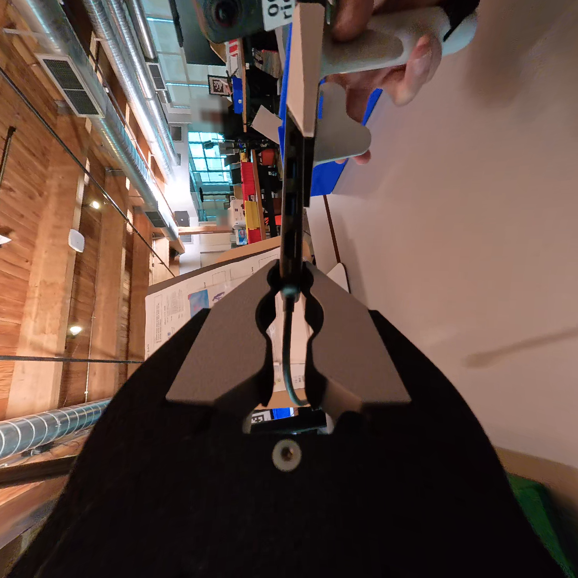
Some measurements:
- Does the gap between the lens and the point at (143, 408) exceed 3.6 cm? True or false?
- true
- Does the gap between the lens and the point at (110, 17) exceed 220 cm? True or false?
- true
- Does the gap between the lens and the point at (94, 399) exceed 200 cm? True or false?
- true
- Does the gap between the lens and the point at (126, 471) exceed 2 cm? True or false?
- true
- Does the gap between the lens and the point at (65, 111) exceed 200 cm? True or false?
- true
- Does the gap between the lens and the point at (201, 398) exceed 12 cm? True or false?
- false
